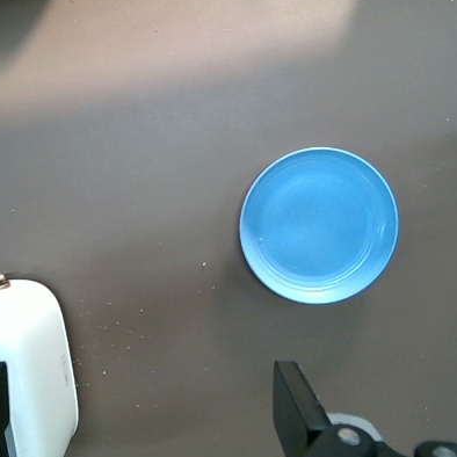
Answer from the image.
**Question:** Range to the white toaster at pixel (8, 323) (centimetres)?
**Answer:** 45.0 cm

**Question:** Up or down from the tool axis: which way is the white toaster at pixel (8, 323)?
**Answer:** down

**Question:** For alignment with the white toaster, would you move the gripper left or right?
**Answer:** left

